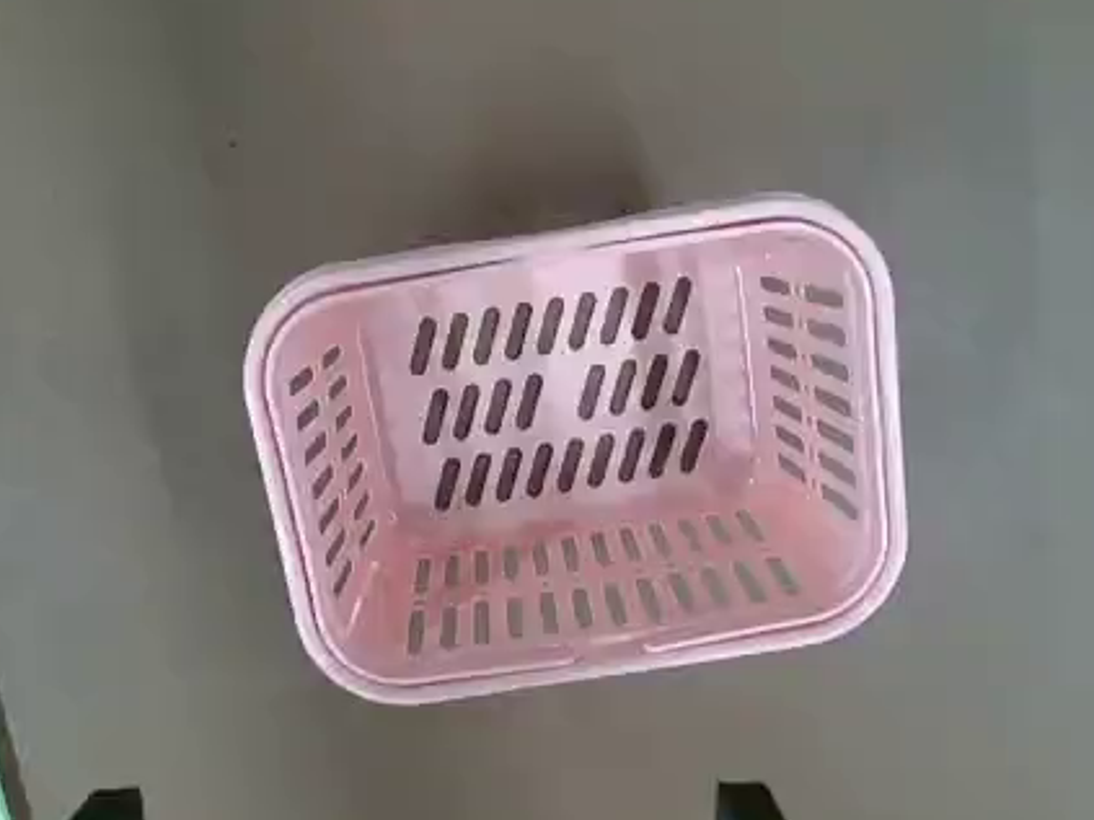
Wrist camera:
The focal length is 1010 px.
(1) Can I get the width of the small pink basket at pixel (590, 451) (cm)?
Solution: Approx. 19.5 cm.
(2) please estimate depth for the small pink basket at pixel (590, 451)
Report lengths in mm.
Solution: Approx. 587 mm.
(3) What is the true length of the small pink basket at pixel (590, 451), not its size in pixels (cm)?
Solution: Approx. 27.4 cm.
